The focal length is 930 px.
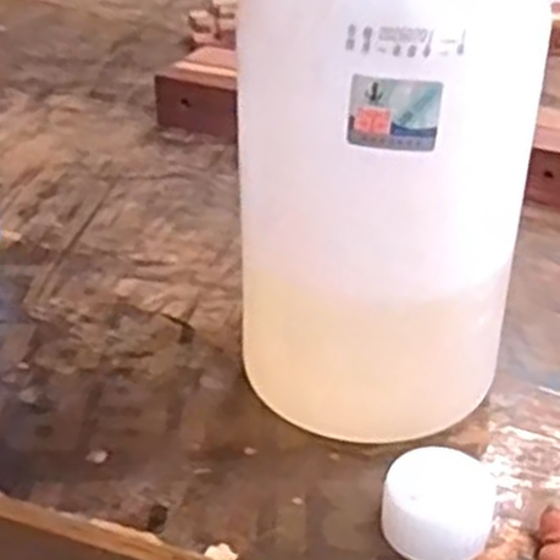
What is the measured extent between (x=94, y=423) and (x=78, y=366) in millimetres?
37

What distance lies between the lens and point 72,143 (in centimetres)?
54.3

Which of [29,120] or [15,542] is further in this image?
[15,542]

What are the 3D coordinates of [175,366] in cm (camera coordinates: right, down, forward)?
(-3.9, 3.3, 35.8)

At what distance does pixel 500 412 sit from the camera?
0.332m

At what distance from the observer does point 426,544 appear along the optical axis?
0.268 m

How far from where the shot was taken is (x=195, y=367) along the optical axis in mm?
357

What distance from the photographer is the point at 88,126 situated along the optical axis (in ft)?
1.851

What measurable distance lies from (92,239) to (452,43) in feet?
0.802

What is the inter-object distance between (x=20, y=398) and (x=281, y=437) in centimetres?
9.6

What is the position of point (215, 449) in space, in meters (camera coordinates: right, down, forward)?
(-0.022, 0.058, 0.318)

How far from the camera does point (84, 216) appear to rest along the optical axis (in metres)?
0.465

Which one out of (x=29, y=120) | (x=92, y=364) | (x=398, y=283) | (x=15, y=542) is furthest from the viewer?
(x=15, y=542)

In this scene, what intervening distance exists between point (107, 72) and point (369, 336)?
16.08 inches

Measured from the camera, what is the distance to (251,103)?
0.918ft

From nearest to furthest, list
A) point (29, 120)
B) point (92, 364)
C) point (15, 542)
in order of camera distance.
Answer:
point (92, 364) → point (29, 120) → point (15, 542)

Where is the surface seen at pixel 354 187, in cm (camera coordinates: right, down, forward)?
(2.2, -2.6, 26.6)

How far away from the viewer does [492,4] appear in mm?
252

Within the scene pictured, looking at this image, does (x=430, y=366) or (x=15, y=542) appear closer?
(x=430, y=366)

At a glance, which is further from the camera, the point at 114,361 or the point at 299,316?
the point at 114,361

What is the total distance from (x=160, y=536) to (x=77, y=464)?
0.143 ft

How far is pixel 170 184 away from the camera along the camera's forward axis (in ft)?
1.616

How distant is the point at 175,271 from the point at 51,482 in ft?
0.448
